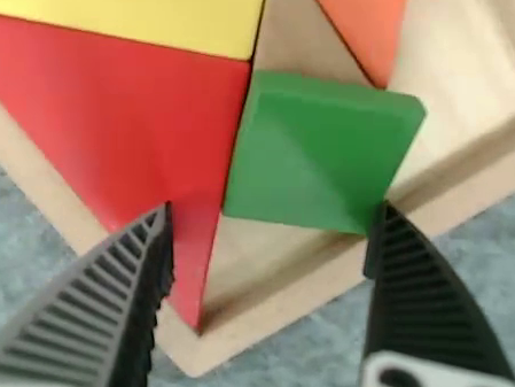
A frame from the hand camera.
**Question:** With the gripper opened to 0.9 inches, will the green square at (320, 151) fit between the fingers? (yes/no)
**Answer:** no

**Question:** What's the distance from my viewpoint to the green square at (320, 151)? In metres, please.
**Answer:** 0.111

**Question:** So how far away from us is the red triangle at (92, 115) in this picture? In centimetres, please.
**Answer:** 11.4

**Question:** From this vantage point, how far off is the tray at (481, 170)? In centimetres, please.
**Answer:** 12.5

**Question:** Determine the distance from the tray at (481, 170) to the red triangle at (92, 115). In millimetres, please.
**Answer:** 92

